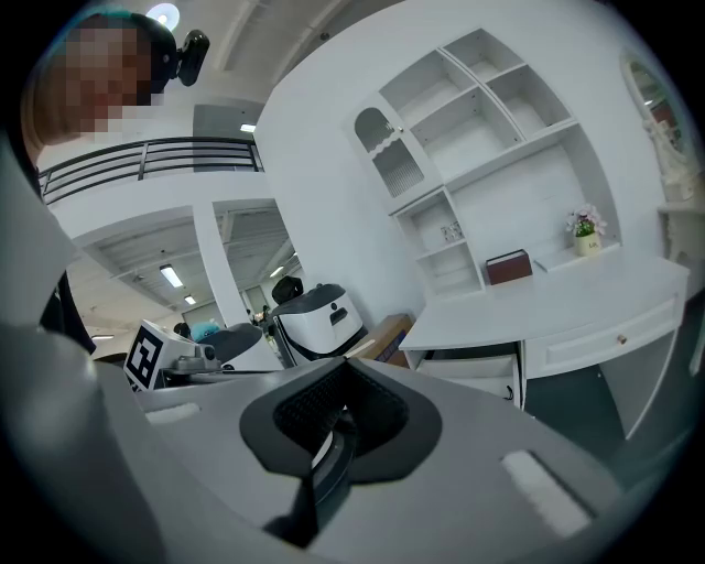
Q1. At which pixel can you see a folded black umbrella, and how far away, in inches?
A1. This photo doesn't show any folded black umbrella.

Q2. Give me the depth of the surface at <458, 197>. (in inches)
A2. The surface at <458, 197> has a depth from the camera of 29.5 in.

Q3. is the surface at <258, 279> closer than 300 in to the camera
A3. Yes.

